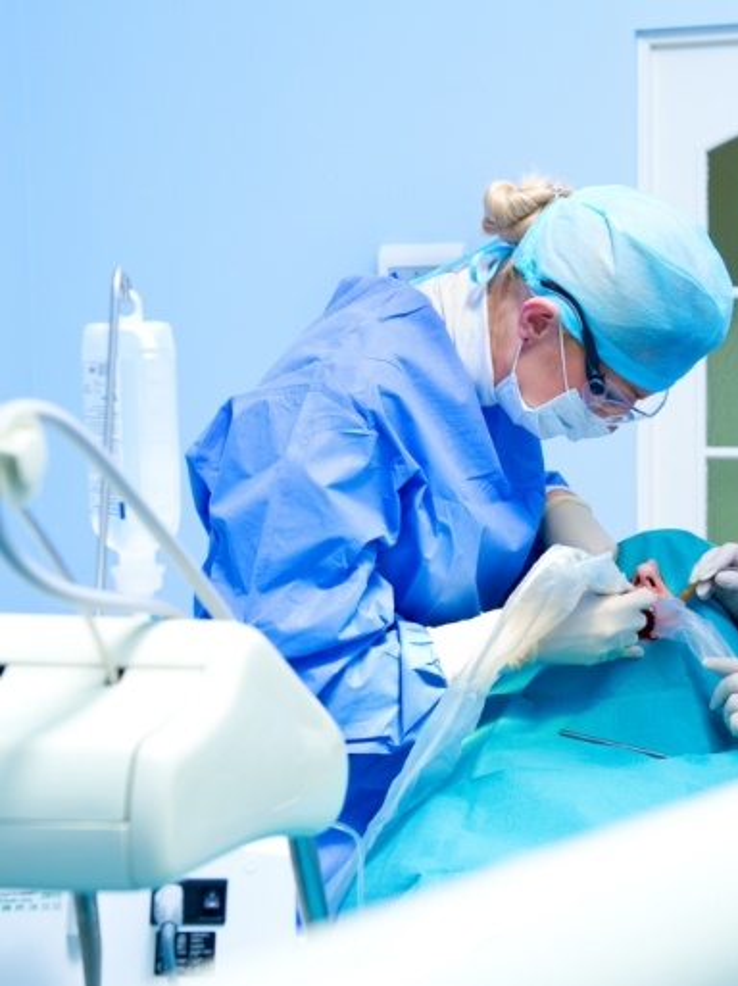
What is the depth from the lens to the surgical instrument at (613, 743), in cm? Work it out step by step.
Edges: (559, 731), (667, 757)
Actual span parallel to the image plane ≈ 11.7 cm
Apparent span = sqrt((667 - 559)^2 + (757 - 731)^2) = 111 px
Focal length ≈ 1380 px
Depth = focal length * actual span / apparent span = 1380 * 11.7 / 111 = 145.5 cm
